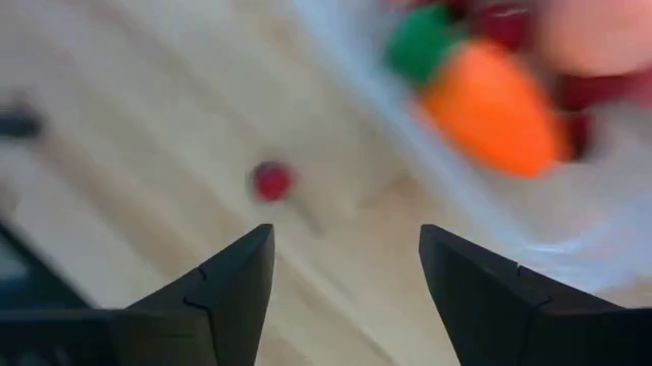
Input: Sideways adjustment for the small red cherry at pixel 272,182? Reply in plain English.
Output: Laterally, the small red cherry at pixel 272,182 lies away from the gripper tips by 40 millimetres to the left.
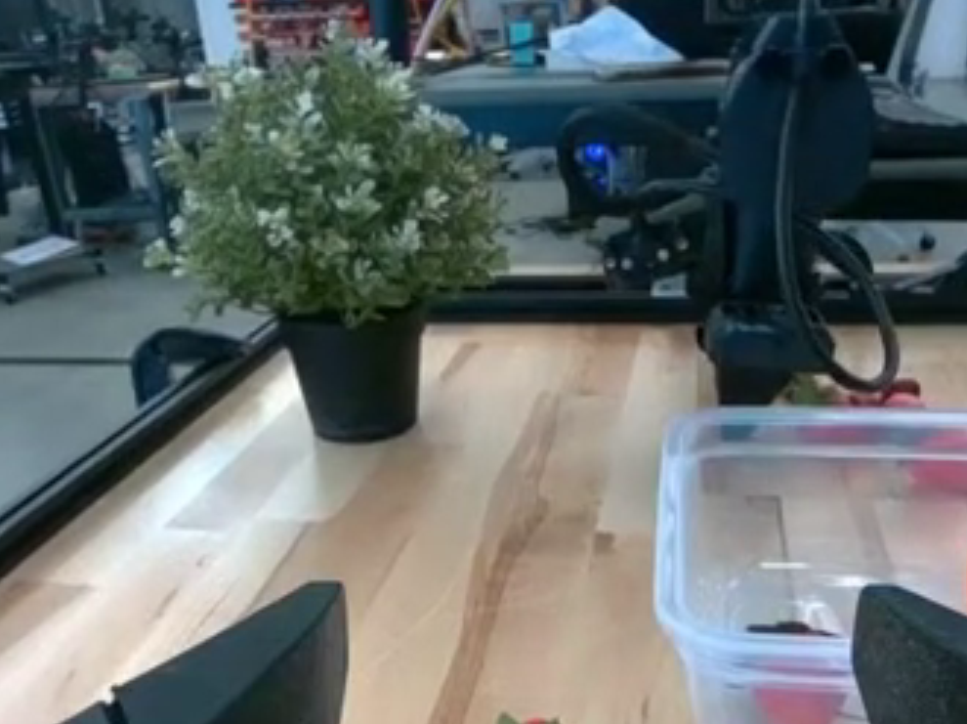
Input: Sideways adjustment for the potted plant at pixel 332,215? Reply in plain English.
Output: Laterally, the potted plant at pixel 332,215 lies away from the gripper tips by 103 millimetres to the left.
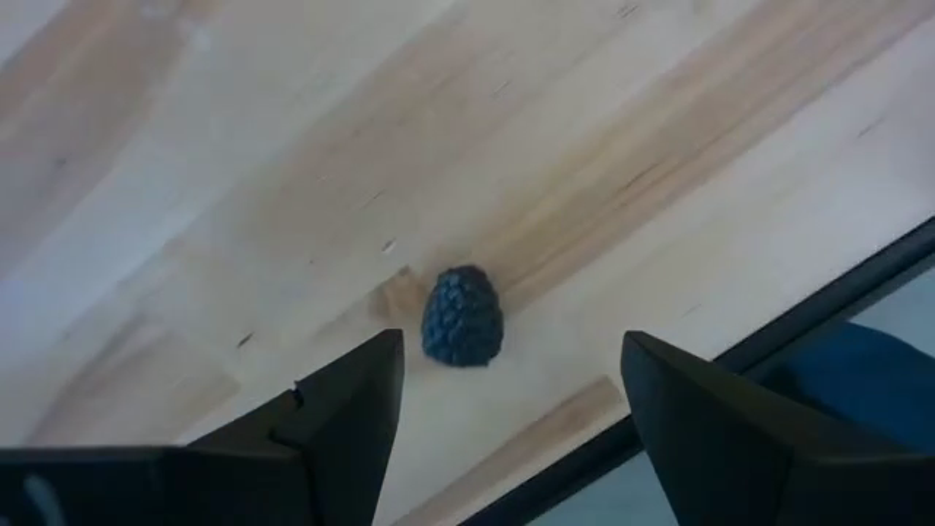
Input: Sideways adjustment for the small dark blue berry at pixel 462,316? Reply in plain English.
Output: Laterally, the small dark blue berry at pixel 462,316 lies away from the gripper tips by 13 millimetres to the left.
